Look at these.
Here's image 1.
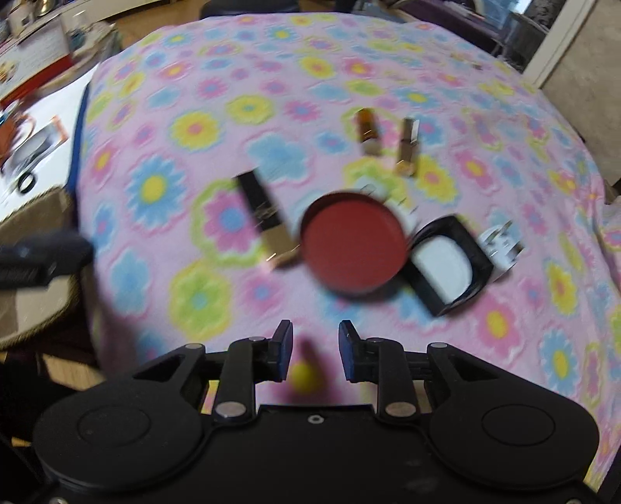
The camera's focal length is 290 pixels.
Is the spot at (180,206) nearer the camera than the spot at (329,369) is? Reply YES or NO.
NO
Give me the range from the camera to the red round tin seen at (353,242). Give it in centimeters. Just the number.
20.1
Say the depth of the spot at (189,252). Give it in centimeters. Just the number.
20.8
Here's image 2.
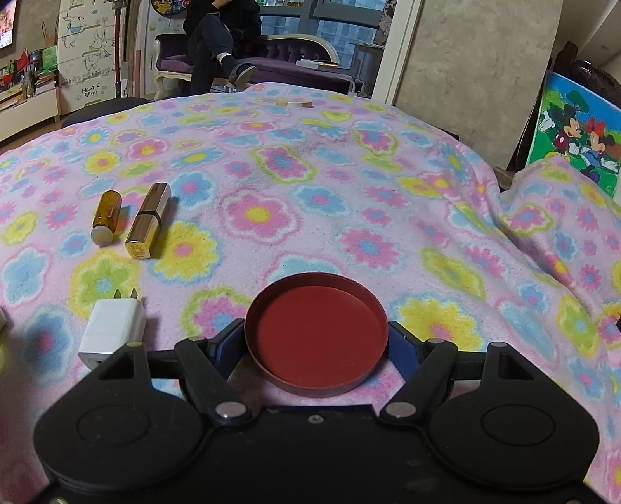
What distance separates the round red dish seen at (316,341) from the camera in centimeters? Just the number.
13.2
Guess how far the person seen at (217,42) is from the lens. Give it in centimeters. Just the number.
107.1
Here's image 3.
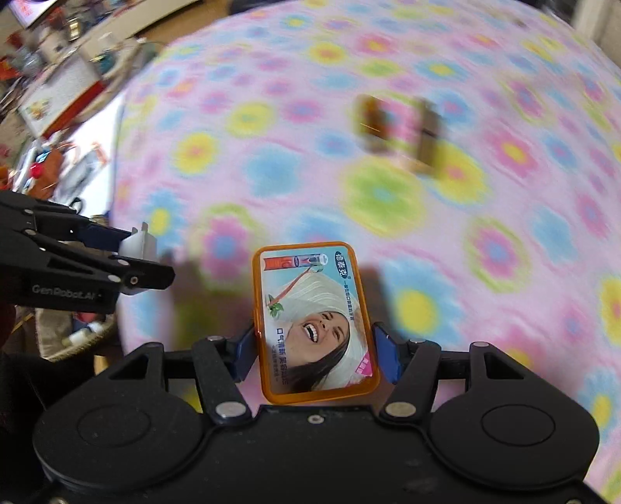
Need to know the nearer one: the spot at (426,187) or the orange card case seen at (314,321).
orange card case seen at (314,321)
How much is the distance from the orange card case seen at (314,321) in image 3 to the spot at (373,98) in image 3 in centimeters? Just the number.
21.2
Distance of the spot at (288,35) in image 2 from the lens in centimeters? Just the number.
153.7
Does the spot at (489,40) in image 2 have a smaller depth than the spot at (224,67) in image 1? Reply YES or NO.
NO
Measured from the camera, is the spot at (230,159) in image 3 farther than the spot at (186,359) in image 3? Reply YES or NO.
YES
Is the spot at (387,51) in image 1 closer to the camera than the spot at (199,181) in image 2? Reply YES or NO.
NO
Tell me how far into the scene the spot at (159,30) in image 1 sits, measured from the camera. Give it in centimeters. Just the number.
37.8
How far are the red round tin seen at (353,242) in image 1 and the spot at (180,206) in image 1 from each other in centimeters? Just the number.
14.5
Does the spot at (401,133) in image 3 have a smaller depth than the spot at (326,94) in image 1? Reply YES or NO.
YES
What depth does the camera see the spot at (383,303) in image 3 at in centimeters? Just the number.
19.0
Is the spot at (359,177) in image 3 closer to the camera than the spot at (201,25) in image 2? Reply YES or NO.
YES
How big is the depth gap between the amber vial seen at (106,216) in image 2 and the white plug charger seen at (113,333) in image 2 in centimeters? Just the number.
6.6
